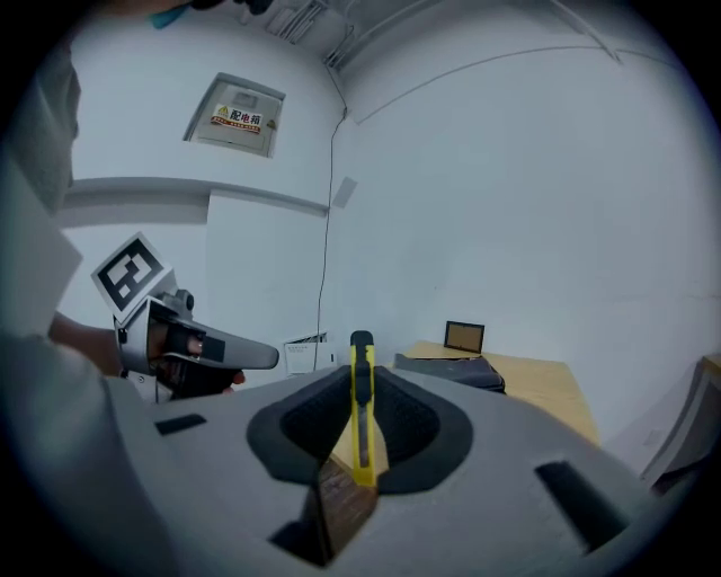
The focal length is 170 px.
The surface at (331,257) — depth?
41.9 inches
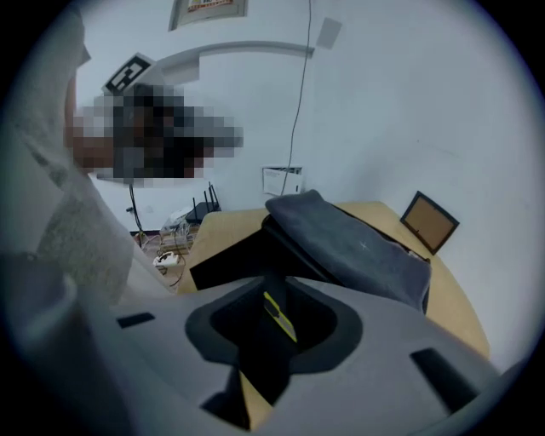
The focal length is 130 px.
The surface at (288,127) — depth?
28.1 inches
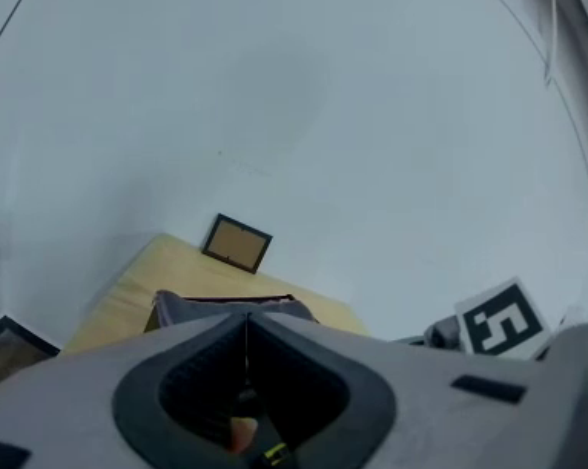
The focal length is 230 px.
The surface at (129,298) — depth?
11.6 inches
